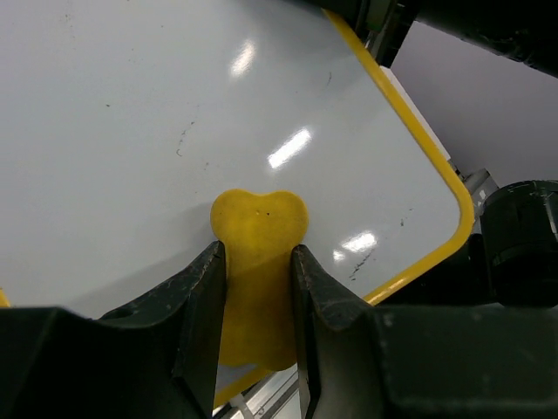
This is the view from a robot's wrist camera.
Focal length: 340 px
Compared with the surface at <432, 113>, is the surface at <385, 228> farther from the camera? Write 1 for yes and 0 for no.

0

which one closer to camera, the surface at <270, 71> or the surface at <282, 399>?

The surface at <270, 71>.

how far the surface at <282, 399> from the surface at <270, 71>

Approximately 0.201 m.

